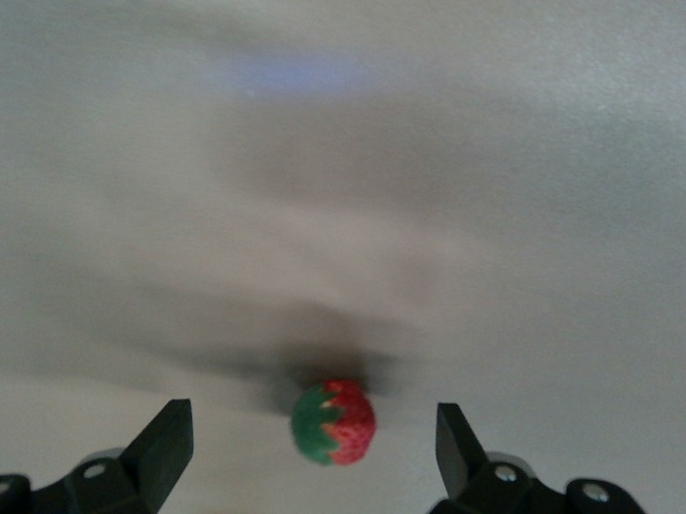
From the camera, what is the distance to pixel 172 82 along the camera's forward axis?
0.12 metres

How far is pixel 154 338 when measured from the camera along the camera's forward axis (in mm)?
162

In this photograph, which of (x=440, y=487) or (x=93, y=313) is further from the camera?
(x=440, y=487)

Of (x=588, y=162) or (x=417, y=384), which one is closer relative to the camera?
(x=588, y=162)

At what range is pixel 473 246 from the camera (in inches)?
5.73

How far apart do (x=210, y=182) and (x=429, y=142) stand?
71 millimetres

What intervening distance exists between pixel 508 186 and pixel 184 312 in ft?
0.41

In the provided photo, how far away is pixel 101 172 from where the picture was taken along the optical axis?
0.13 meters

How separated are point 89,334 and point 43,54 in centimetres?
9.9

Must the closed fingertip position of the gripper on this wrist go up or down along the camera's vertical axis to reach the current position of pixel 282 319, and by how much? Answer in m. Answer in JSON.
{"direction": "up", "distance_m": 0.036}

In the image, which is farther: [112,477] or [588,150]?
[588,150]

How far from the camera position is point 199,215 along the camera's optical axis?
0.14 meters

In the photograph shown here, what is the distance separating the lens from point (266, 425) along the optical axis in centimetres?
18.2

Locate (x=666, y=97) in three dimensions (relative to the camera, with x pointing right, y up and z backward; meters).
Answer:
(0.097, 0.049, -0.124)

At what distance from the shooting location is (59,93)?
4.85 inches

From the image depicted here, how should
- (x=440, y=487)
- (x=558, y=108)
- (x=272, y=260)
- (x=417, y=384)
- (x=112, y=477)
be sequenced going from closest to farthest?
1. (x=112, y=477)
2. (x=558, y=108)
3. (x=272, y=260)
4. (x=417, y=384)
5. (x=440, y=487)

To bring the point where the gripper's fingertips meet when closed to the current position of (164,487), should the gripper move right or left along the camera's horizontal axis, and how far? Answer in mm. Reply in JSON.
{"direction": "left", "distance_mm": 45}

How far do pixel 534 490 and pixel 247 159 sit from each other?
0.12 meters

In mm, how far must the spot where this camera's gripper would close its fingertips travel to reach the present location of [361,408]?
20

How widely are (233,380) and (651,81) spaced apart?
179mm

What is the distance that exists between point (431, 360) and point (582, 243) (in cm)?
7.1

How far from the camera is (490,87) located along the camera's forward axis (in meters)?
0.12

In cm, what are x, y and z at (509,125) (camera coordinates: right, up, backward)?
(5.1, 4.1, -12.8)

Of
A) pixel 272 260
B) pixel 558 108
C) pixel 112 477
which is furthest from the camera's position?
pixel 272 260

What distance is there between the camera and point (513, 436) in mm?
185

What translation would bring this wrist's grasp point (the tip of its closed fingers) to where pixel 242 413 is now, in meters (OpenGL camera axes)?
(-0.034, -0.008, -0.016)

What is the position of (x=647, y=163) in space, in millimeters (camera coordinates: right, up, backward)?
(98, 31, -133)
